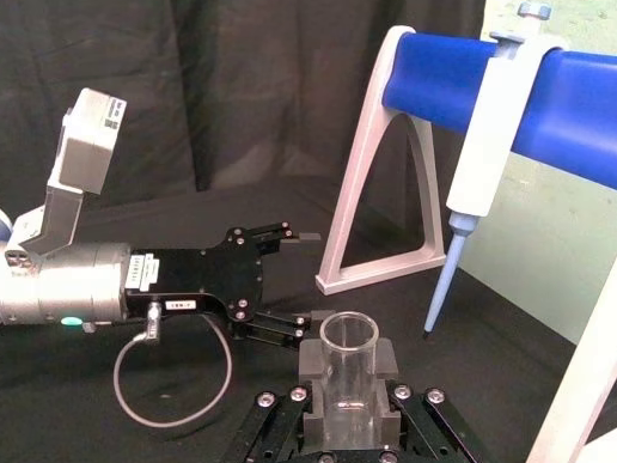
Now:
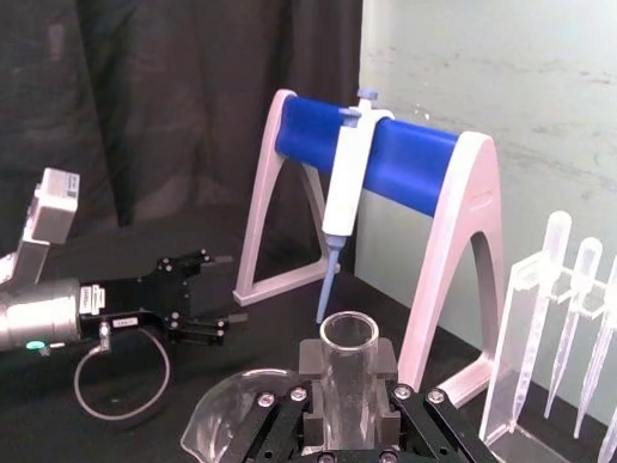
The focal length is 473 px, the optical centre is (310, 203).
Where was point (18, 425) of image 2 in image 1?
[55, 409]
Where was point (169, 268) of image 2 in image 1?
[240, 241]
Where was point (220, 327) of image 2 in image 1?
[299, 325]
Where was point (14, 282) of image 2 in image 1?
[44, 240]
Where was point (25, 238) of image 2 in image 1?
[52, 182]
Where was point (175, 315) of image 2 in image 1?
[242, 302]
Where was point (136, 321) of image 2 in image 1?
[195, 305]
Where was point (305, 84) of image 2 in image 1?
hidden
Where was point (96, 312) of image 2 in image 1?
[145, 289]
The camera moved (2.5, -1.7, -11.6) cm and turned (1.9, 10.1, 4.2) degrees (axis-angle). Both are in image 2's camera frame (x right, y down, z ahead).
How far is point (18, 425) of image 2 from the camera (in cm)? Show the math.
In image 1: (55, 409)
Lens distortion: small
Without the rotation = (55, 409) rotated by (-1.9, -10.1, -4.2) degrees = (-51, 479)
Disparity in x = -51 − 18 = -69 px
Pixels from centre = -51 − 310 = -361 px
Depth = (focal length × move right − pixels from centre × move ahead) / disparity = (473 × 2.5 − (-361) × (-11.6)) / (-69) = (1182.5 − 4187.6) / (-69) = -3005.1 / (-69) = 43.6 cm
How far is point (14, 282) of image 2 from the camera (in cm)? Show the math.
In image 1: (44, 240)
Lens distortion: small
Without the rotation = (44, 240) rotated by (-1.9, -10.1, -4.2) degrees = (-76, 287)
Disparity in x = -76 − 14 = -90 px
Pixels from centre = -76 − 310 = -386 px
Depth = (focal length × move right − pixels from centre × move ahead) / disparity = (473 × 2.5 − (-386) × (-11.6)) / (-90) = (1182.5 − 4477.6) / (-90) = -3295.1 / (-90) = 36.6 cm
